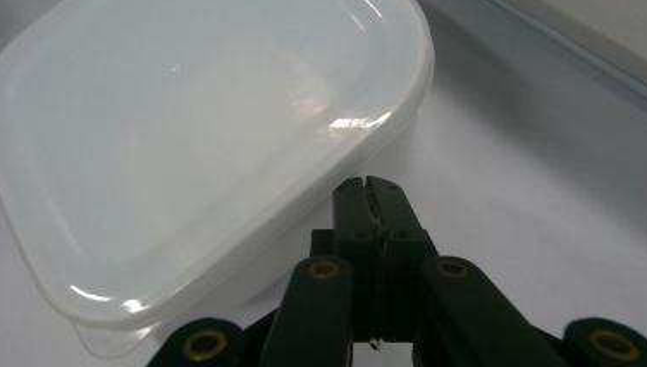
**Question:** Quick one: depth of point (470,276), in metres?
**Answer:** 0.069 m.

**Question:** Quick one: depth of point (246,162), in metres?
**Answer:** 0.167 m.

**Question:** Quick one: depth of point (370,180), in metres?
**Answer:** 0.122 m.

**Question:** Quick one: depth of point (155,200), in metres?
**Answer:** 0.171 m.

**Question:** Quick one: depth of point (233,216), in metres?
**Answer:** 0.159 m.

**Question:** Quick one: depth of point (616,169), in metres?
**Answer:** 0.136 m.

